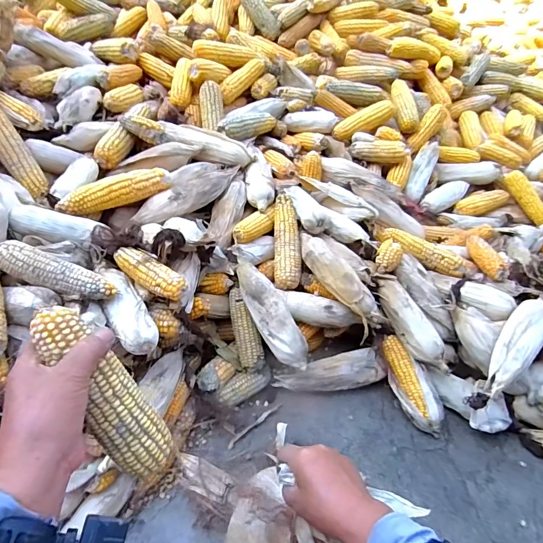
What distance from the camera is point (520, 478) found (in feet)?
2.286

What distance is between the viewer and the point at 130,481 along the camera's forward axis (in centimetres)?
61.4

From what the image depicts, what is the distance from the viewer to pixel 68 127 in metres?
0.767

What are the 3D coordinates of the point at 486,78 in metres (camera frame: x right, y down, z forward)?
(0.664, -0.594, 1.208)

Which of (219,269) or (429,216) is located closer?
(219,269)

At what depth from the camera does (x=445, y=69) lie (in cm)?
116.0

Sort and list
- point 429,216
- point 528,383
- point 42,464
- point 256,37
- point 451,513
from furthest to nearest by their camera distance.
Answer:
point 256,37
point 429,216
point 528,383
point 451,513
point 42,464

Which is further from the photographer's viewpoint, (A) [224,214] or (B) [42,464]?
(A) [224,214]

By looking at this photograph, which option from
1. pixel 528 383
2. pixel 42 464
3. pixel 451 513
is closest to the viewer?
pixel 42 464

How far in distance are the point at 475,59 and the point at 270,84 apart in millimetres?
685

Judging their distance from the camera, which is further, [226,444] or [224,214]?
[224,214]

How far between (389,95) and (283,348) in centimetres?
79.1

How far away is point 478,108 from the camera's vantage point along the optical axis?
3.920 feet

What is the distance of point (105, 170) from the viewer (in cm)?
77.8

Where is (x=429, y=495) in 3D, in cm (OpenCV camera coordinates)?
(27.0, 38.3, 66.9)

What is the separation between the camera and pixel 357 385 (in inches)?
29.83

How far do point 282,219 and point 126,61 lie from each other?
60.6 centimetres

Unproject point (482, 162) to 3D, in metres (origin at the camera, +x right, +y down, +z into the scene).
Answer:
(0.567, -0.293, 1.053)

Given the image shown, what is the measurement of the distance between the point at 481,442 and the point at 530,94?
3.732 ft

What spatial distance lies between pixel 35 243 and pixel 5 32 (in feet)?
1.399

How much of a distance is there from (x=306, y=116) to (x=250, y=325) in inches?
23.33

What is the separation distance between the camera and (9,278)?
2.041 ft

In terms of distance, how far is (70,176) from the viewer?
0.723 metres
